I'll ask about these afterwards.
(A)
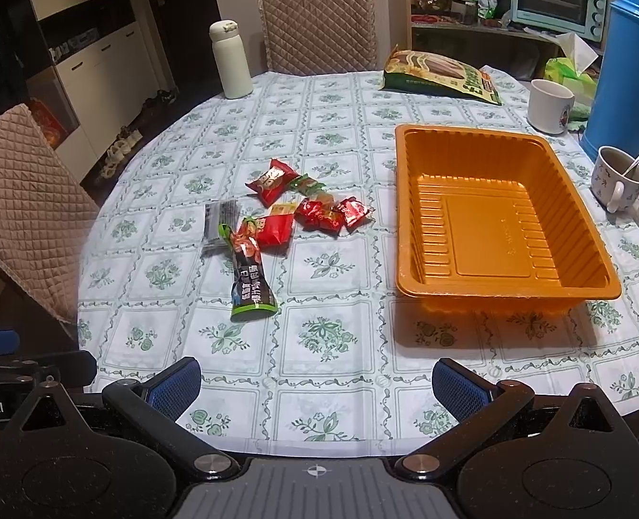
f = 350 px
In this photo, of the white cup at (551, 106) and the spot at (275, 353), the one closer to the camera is the spot at (275, 353).
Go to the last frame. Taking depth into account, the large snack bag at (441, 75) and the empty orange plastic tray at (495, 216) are 40.6 centimetres apart.
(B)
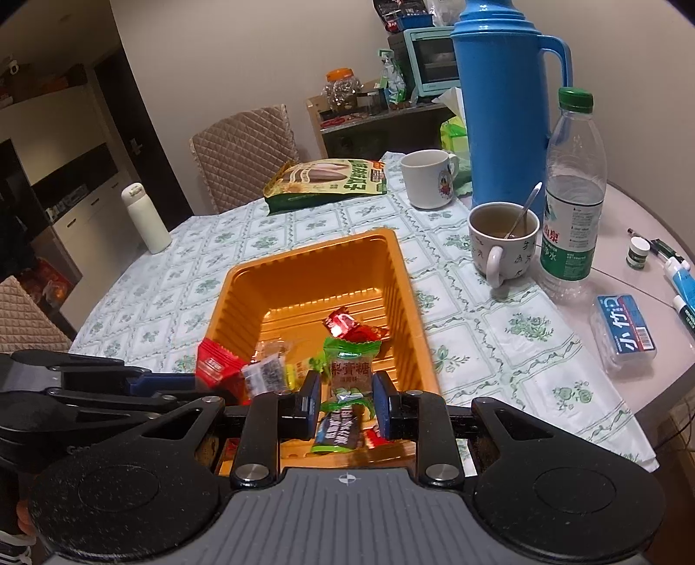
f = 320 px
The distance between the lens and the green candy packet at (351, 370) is 14.0 centimetres.
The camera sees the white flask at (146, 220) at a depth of 66.3 centimetres.
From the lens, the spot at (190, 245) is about 67.2 centimetres away.
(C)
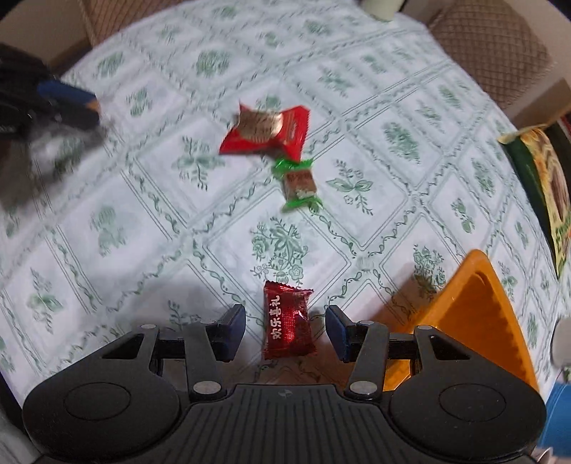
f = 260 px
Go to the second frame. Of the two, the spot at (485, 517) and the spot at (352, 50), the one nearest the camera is the spot at (485, 517).
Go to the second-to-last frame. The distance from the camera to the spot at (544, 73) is 27.5 centimetres.
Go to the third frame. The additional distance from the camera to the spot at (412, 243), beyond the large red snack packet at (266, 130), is 3.1 centimetres.
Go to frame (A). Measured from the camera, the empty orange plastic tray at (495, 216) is 39.4 centimetres away.
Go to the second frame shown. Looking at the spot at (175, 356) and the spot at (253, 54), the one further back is the spot at (253, 54).
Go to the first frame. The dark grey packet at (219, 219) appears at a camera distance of 41.5 centimetres.
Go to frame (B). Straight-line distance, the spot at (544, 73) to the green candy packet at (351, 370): 42.3 centimetres.
